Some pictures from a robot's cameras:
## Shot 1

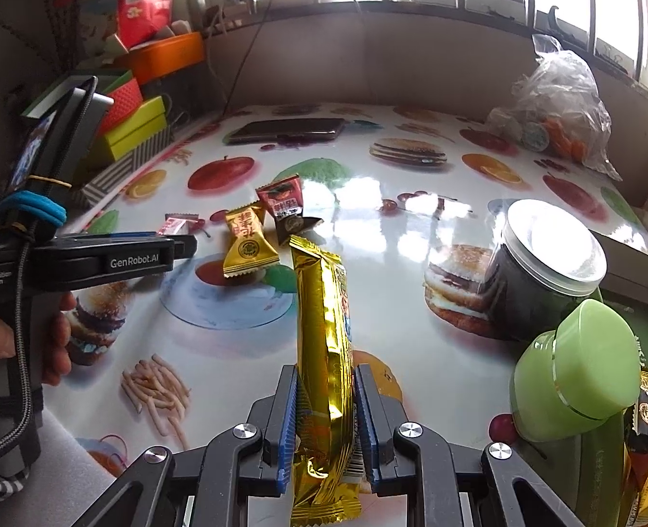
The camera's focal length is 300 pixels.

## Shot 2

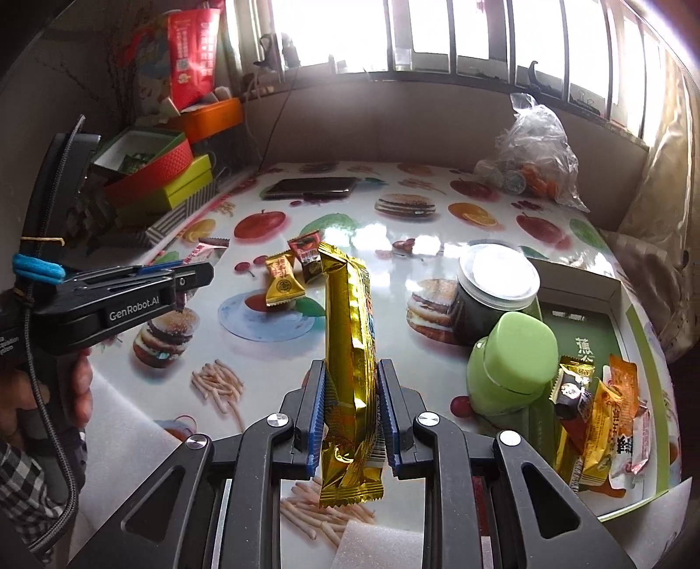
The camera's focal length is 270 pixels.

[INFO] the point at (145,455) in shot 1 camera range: 2.2 inches
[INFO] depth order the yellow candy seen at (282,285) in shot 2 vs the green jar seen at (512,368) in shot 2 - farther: the yellow candy
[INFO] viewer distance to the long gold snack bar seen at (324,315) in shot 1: 4.7 inches
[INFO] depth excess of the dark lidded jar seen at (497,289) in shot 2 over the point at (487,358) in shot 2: 1.1 inches
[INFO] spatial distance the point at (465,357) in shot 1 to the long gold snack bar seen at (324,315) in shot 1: 3.5 inches
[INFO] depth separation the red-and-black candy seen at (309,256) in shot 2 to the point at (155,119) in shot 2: 4.8 inches
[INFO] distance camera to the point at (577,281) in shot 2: 8.5 inches
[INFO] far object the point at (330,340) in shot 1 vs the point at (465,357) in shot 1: the point at (465,357) in shot 1
